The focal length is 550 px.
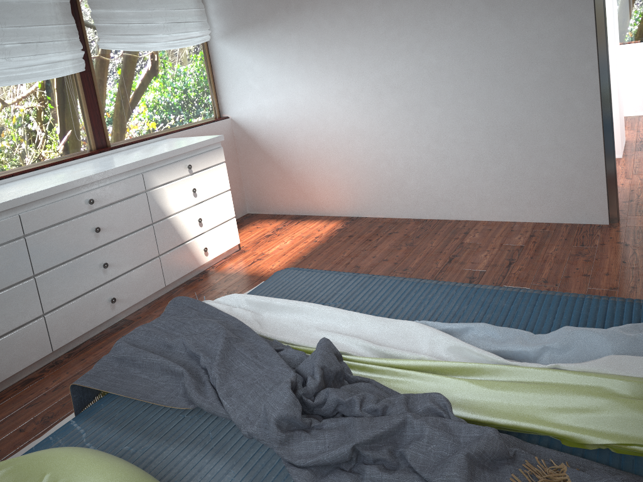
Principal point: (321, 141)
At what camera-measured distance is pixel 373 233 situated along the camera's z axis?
4.03 m

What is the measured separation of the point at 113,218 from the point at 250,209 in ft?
6.55

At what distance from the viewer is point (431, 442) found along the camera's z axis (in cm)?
127

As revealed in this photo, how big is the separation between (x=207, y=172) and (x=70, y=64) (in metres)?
1.15

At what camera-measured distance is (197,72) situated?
15.7 feet

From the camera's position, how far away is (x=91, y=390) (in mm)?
1949

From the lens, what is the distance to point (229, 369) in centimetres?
169

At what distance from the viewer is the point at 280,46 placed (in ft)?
14.8

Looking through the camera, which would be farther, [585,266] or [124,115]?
[124,115]

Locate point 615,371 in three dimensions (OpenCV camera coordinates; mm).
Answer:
(794, 620, 1479)

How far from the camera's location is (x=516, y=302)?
6.94 ft

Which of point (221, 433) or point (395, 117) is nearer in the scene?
point (221, 433)

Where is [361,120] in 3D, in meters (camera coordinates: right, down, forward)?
(0.31, -0.17, 4.29)

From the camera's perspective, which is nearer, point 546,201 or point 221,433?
point 221,433

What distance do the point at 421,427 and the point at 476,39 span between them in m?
2.88

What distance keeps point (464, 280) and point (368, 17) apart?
2.03 metres

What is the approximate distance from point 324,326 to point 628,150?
4.39m

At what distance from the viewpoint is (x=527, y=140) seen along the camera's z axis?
12.1 feet

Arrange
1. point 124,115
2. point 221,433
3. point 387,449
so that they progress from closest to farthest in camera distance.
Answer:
point 387,449
point 221,433
point 124,115

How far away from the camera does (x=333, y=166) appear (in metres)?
4.51

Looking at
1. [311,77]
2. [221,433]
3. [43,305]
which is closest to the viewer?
[221,433]

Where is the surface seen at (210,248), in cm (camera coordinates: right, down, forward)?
(-78, 74, 382)

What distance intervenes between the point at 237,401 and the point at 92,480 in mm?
420
